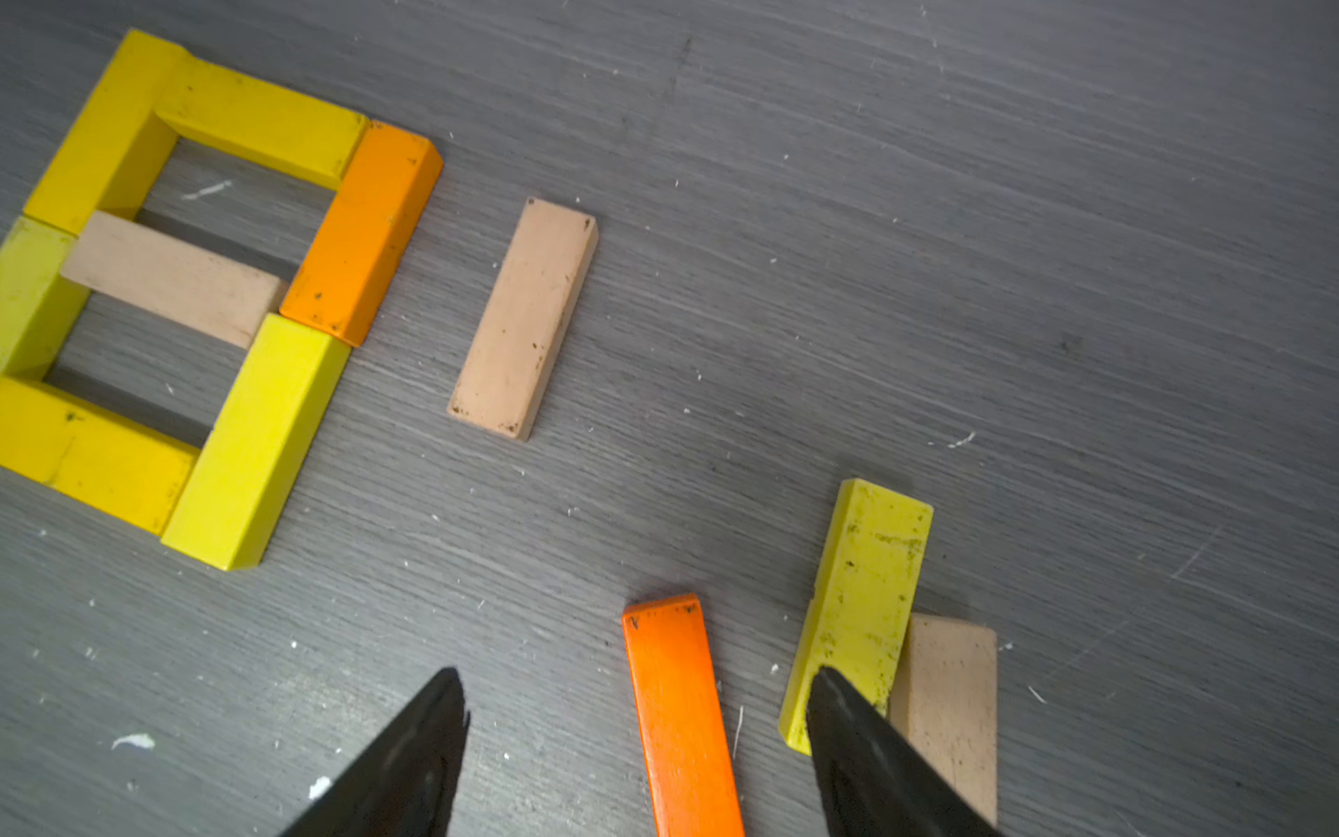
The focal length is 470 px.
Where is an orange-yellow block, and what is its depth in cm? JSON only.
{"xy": [337, 291], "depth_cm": 18.9}
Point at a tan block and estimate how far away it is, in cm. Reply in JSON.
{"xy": [523, 326], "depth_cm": 18.4}
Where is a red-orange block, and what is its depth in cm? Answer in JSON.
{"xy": [694, 800], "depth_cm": 15.7}
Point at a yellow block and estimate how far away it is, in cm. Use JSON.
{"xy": [230, 507], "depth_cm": 17.6}
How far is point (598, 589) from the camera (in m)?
0.181
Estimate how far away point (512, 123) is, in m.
0.216
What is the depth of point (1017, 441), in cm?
18.4
